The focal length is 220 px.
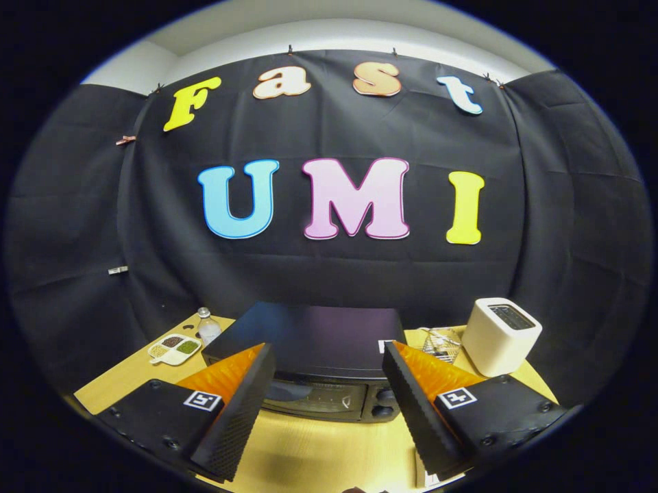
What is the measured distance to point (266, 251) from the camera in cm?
79.0

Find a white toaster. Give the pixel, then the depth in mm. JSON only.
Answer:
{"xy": [500, 335], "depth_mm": 354}

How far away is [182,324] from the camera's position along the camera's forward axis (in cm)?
62.6

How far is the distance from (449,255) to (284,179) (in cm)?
68.9

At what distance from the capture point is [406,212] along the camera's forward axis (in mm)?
759

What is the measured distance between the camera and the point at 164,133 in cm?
69.1

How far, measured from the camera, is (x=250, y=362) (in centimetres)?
11.0

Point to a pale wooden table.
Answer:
[321,455]

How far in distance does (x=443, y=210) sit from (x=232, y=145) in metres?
0.841

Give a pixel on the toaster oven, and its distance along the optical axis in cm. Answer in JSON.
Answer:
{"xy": [321, 363], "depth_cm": 27.3}

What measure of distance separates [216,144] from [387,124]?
2.155 feet

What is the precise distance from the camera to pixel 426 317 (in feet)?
2.620

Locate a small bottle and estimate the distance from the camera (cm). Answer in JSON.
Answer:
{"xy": [209, 327], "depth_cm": 41.9}

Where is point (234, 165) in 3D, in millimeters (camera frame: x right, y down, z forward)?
(-352, -351, 736)

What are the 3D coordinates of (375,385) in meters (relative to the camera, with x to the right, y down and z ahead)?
(0.064, 0.218, 0.246)

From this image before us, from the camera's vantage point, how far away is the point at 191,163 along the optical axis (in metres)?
0.726

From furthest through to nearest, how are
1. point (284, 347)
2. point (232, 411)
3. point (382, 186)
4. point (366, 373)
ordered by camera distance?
point (382, 186), point (284, 347), point (366, 373), point (232, 411)

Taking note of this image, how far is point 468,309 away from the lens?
796mm

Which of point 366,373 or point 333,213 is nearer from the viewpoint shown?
point 366,373

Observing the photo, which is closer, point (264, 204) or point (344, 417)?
point (344, 417)

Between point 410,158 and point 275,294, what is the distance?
2.498 feet
